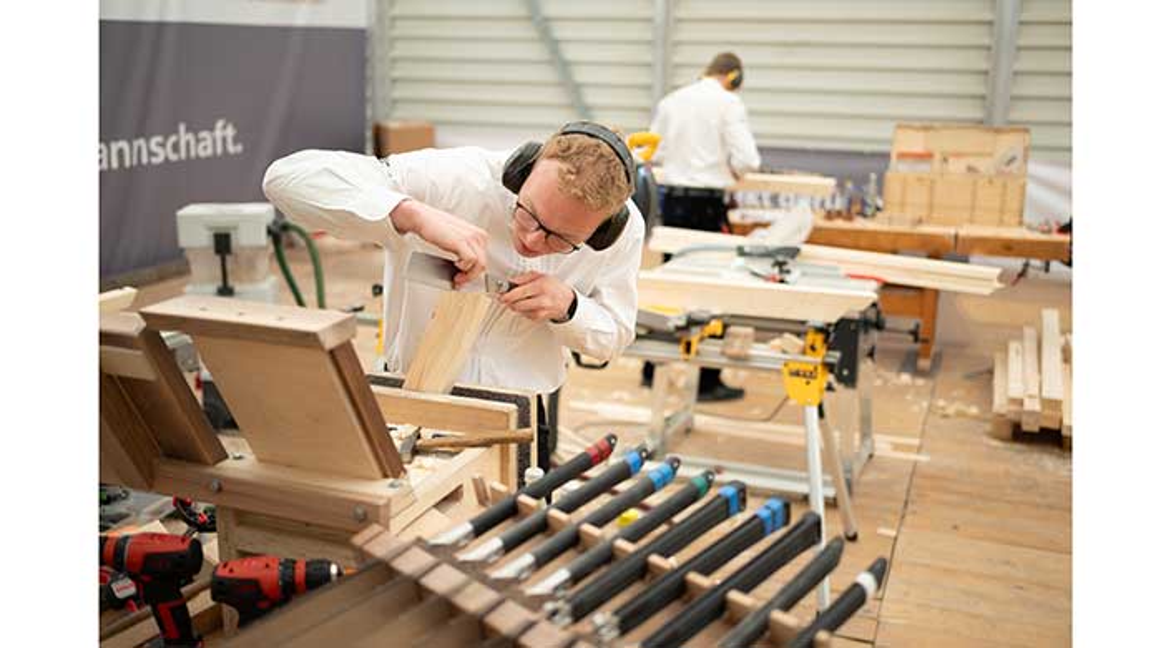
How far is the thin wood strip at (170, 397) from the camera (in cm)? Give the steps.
Edges: (103, 315), (203, 464)
True size ≈ 22.3 cm
Apparent size = sqrt((203 - 103)^2 + (464 - 315)^2) = 179 px
Focal length ≈ 1150 px
Distance from the camera = focal length * true size / apparent size = 1150 * 22.3 / 179 = 143.3 cm
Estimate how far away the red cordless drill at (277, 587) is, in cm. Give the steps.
Edges: (233, 611), (333, 561)
True size ≈ 13.2 cm
Apparent size = sqrt((333 - 233)^2 + (611 - 561)^2) = 112 px
Distance from the camera = focal length * true size / apparent size = 1150 * 13.2 / 112 = 135.5 cm
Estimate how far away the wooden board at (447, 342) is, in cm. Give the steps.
Edges: (471, 291), (423, 392)
True size ≈ 18.6 cm
Apparent size = sqrt((471 - 423)^2 + (392 - 291)^2) = 112 px
Distance from the camera = focal length * true size / apparent size = 1150 * 18.6 / 112 = 191.0 cm
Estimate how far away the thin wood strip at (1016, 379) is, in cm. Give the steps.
Edges: (1015, 339), (1015, 411)
True size ≈ 31.2 cm
Apparent size = 411 - 339 = 72 px
Distance from the camera = focal length * true size / apparent size = 1150 * 31.2 / 72 = 498.3 cm
